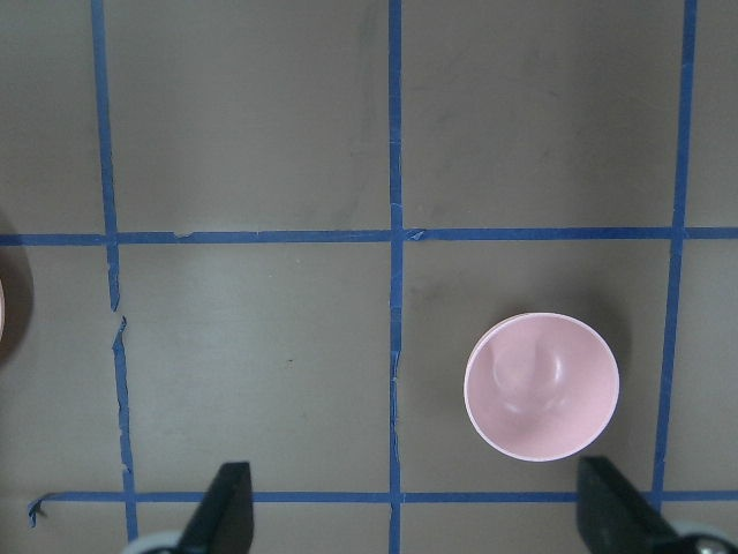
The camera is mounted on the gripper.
Guess how far point <641, 281> is from the lens. Roughly is fine.
Maybe 457 mm.

I'd like the distance from the camera to point <413, 126>. Roughly is fine.
Roughly 441 mm.

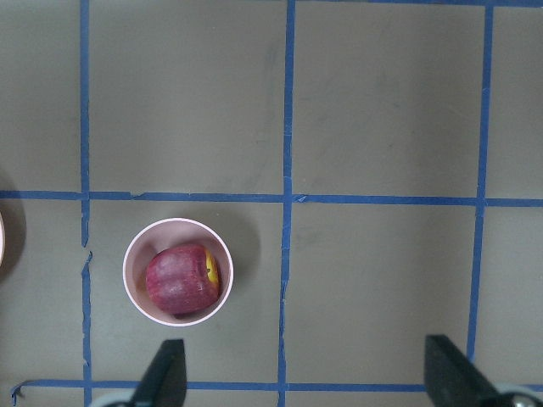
Guess how far point <512, 284> is from the lens. Roughly is fine.
Maybe 490 mm.

I'd like the distance from the camera to point <385, 254>. Roughly is fine.
Roughly 485 mm.

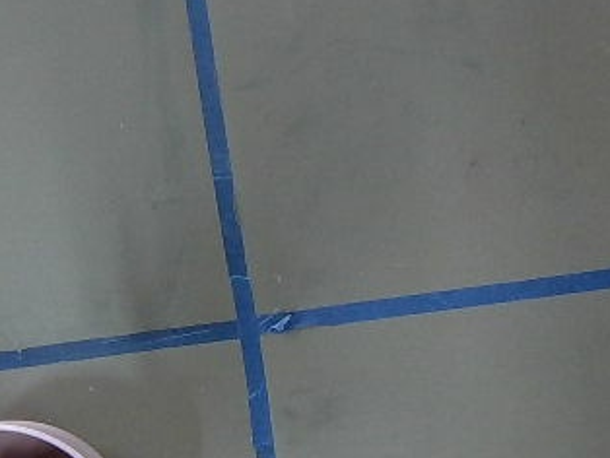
Guess how far point <337, 344> is from the lens. Roughly is fine.
Maybe 455 mm.

I'd like the distance from the camera to point <379, 123>. Roughly is fine.
Roughly 447 mm.

